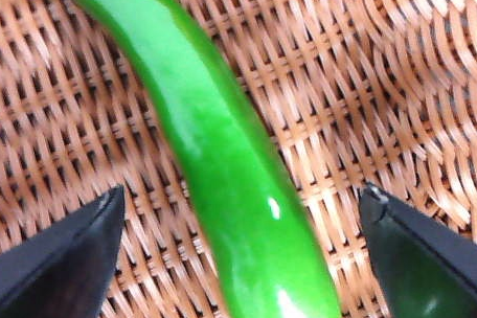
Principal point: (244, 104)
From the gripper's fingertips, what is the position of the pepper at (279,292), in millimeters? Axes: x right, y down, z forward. 9, 22, -10
